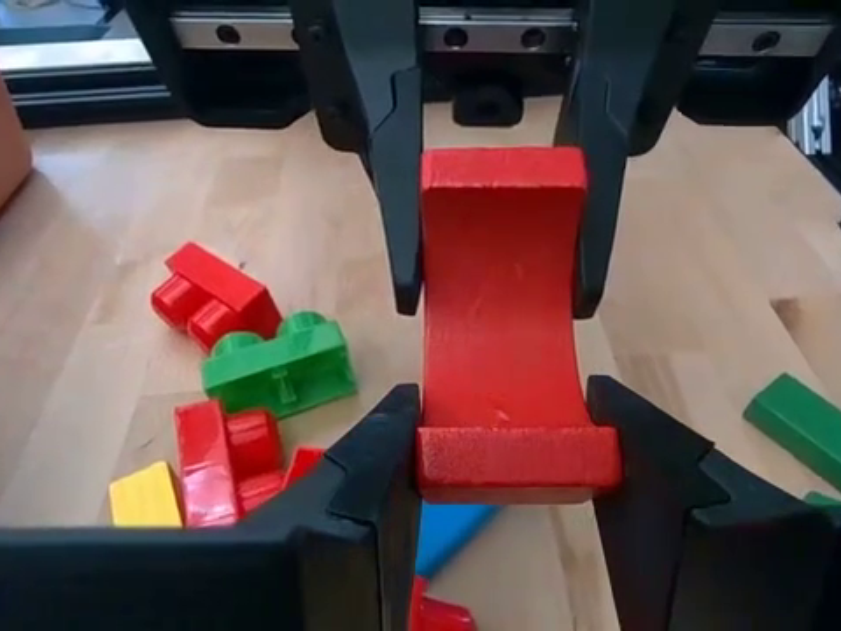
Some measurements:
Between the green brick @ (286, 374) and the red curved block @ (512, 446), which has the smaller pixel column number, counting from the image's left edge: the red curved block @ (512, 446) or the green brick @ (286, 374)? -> the green brick
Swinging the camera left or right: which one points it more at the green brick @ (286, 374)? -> left
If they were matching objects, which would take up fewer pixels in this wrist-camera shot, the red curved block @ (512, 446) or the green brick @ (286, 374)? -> the green brick
